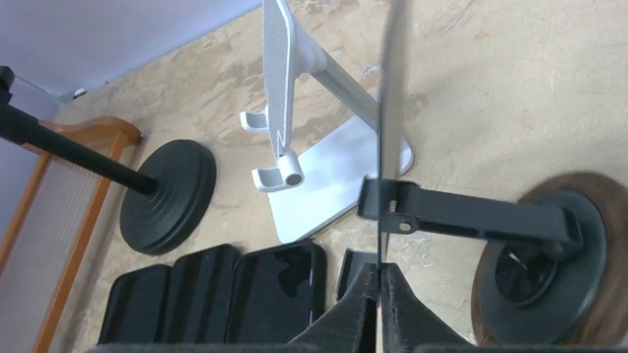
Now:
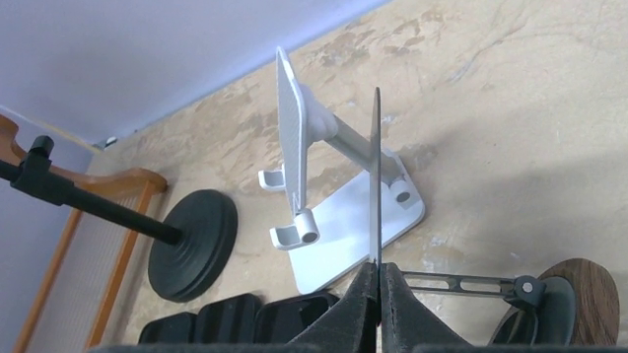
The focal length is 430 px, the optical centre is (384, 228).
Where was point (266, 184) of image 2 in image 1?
[249, 126]
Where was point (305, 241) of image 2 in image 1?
[288, 183]
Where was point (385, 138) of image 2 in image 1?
[374, 87]
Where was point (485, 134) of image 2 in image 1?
[477, 83]
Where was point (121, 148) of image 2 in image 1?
[91, 99]
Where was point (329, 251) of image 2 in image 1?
[313, 199]
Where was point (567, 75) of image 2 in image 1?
[564, 23]
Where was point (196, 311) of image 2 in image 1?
[171, 263]
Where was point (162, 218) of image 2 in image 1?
[135, 168]
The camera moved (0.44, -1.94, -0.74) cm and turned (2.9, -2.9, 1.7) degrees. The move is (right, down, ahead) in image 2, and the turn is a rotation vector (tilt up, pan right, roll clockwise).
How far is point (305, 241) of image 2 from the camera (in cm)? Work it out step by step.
In image 1: (288, 183)
Lens distortion: small
Without the rotation = (288, 183) rotated by (-2.9, 2.9, -1.7) degrees = (310, 208)
Shift in y = 208 - 241 = -33 px
Pixels from centre = 208 - 228 = -20 px
Depth = (focal length × move down - pixels from centre × move ahead) / shift = (430 × (-1.94) - (-20) × (-0.74)) / (-33) = (-834.2 - 14.8) / (-33) = -849 / (-33) = 25.7 cm
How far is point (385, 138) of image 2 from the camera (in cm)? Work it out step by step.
In image 1: (374, 87)
Lens distortion: small
Without the rotation = (374, 87) rotated by (-2.9, 2.9, -1.7) degrees = (392, 111)
Shift in y = 111 - 138 = -27 px
Pixels from centre = 111 - 228 = -117 px
Depth = (focal length × move down - pixels from centre × move ahead) / shift = (430 × (-1.94) - (-117) × (-0.74)) / (-27) = (-834.2 - 86.58) / (-27) = -920.78 / (-27) = 34.1 cm
